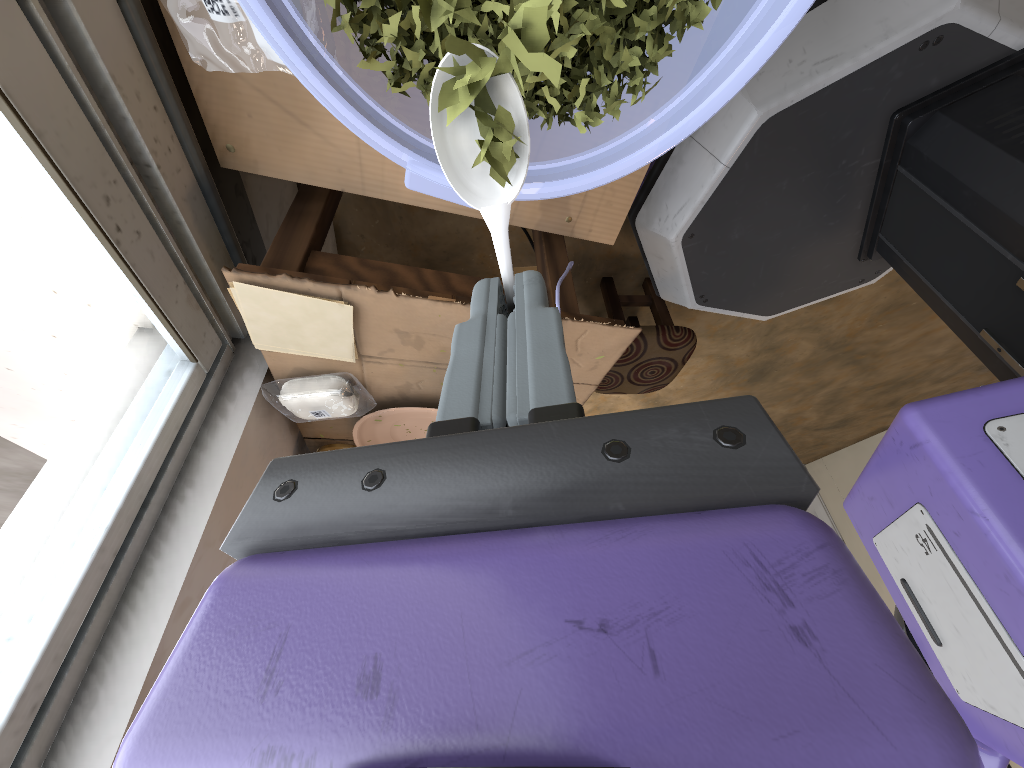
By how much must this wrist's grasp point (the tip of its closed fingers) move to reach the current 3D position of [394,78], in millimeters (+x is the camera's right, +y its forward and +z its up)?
(-79, 97, 172)

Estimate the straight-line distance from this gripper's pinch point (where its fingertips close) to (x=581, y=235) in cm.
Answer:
42.9

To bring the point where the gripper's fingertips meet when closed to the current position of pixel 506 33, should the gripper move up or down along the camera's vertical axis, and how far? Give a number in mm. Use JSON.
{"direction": "up", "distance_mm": 67}

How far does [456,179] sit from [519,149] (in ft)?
0.079

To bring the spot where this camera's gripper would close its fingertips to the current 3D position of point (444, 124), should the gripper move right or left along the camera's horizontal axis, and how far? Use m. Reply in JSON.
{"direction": "left", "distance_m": 0.023}

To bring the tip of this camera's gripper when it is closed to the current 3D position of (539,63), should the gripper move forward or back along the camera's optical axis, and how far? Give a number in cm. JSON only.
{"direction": "back", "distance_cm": 4.6}

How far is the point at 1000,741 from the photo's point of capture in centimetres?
31.3

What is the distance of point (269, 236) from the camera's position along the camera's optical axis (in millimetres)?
619

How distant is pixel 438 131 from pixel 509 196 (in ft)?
0.101

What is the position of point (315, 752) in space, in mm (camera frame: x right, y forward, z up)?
(-21, 40, -40)

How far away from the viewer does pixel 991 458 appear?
0.241m

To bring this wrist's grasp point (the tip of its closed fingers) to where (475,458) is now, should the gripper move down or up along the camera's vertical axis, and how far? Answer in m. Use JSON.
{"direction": "down", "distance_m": 0.045}

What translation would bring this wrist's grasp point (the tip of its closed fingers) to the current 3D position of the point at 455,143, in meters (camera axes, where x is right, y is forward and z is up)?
(-0.020, -0.022, 0.052)

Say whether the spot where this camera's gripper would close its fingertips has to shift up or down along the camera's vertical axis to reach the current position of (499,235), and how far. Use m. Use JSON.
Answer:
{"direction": "up", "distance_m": 0.023}

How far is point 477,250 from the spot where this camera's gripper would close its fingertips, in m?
0.760

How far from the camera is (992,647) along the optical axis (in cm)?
26.9

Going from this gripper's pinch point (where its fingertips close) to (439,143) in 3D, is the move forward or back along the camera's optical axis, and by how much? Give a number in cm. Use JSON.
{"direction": "back", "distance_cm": 2.5}

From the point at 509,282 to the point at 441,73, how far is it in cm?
6.7

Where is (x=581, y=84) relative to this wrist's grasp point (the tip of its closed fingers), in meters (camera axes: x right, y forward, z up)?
(0.048, 0.108, 0.177)

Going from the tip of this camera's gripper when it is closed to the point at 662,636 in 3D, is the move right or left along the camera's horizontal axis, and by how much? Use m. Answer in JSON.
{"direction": "right", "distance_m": 0.016}
